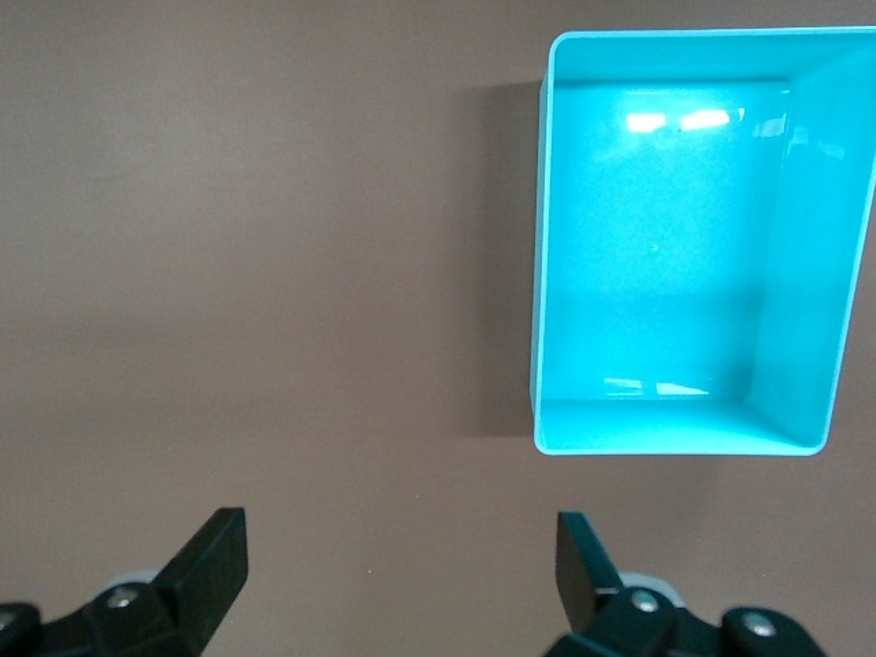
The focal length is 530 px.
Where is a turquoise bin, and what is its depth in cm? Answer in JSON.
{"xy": [545, 247], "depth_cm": 40.6}
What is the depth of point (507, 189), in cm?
48.7
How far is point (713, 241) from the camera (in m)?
0.492
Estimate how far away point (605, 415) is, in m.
0.499
